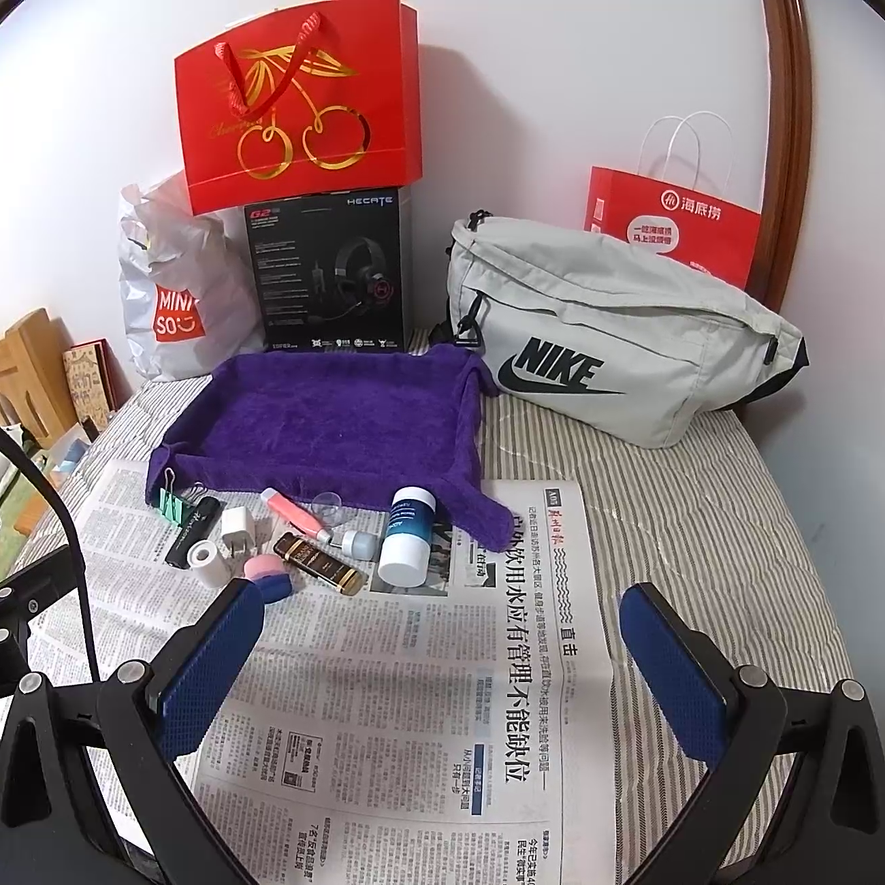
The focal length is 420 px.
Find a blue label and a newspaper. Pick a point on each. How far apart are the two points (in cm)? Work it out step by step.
Blue label: at (408, 517), depth ≈ 32.0 cm
Newspaper: at (427, 732), depth ≈ 22.7 cm
Gap across the image ≈ 13.0 cm
Depth gap = 32.0 - 22.7 = 9.3 cm
Total distance = √(gap across the image² + depth gap²) = √(13.0² + 9.3²) = 16.0 cm
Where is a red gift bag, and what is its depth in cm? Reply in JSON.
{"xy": [299, 133], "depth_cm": 35.2}
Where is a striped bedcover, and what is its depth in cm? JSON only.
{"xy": [696, 517], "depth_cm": 35.4}
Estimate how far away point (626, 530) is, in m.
0.35
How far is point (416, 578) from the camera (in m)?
0.30
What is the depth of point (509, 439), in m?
0.44
